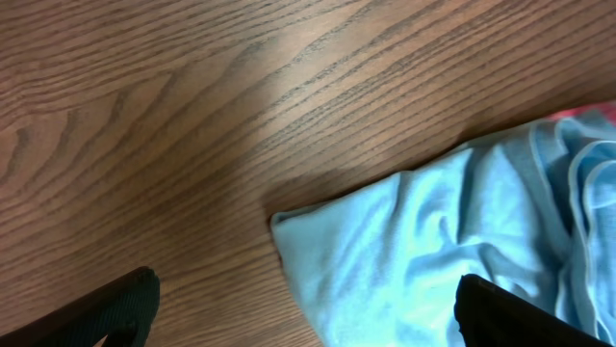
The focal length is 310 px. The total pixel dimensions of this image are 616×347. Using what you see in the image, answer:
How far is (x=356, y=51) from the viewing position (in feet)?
0.652

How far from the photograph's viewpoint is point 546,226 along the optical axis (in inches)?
8.59

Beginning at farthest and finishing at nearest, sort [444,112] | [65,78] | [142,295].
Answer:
[444,112], [65,78], [142,295]

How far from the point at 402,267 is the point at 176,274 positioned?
0.515ft

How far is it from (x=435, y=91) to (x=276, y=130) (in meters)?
0.112

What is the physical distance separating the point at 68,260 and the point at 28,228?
0.099 feet

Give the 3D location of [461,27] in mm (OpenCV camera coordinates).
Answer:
(101, -97, 205)

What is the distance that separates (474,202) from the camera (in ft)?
0.711

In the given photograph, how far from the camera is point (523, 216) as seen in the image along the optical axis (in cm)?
21.9

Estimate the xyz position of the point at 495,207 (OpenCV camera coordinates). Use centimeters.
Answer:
(13.0, 2.3, 21.6)

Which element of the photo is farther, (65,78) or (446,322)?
(446,322)

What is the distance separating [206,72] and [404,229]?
163 mm

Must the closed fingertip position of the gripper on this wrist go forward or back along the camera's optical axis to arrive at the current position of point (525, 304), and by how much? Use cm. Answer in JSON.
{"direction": "back", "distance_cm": 2.3}

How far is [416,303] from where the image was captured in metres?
0.223

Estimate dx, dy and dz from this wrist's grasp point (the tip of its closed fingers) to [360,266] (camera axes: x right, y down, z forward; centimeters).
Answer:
(3.6, 2.8, 11.6)

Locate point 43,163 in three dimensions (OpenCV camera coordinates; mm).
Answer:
(-160, -7, 186)

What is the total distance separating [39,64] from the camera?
174 millimetres

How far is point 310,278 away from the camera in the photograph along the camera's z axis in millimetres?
210

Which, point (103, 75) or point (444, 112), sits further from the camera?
point (444, 112)

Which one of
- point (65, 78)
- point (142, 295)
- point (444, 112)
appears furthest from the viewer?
point (444, 112)

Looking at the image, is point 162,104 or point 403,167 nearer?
point 162,104

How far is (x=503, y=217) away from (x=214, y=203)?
200mm

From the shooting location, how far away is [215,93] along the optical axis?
19.2 centimetres

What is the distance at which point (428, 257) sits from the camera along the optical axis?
0.723 feet

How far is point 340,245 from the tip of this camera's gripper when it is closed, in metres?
0.117

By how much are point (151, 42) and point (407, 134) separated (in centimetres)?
17.1

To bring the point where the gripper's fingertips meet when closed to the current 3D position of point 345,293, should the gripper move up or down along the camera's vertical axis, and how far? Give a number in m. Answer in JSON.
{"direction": "down", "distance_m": 0.046}
